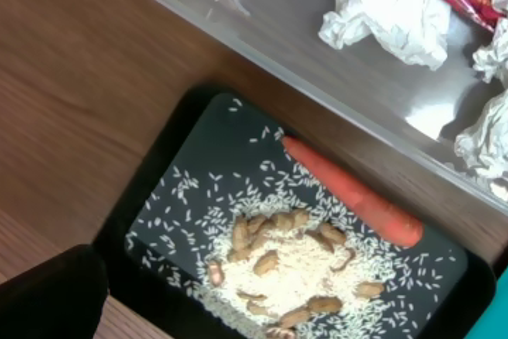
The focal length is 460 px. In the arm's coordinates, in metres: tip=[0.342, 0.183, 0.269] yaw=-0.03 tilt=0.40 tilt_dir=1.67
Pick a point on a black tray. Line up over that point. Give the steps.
Black tray: at (177, 158)
Spot straight below the gripper: (341, 132)
Offset right in the picture ≈ -0.134 m
Offset up in the picture ≈ -0.024 m
Picture right, in the arm's axes = (cos(yaw), sin(yaw)) = (cos(-0.03), sin(-0.03)) = (1.000, -0.030)
Picture up, in the arm's axes = (-sin(yaw), cos(yaw)) = (0.030, 1.000)
Move = offset right · picture right + offset up · picture up = -0.134 · (1.000, -0.030) + (-0.024) · (0.030, 1.000) = (-0.135, -0.020) m
Goal = tip + move = (0.342, 0.183) + (-0.135, -0.020) = (0.207, 0.163) m
Length of the move = √((-0.135)² + (-0.020)²) = 0.136 m
Lined up before the move (within 0.02 m)? 0.136 ≥ 0.02, so no
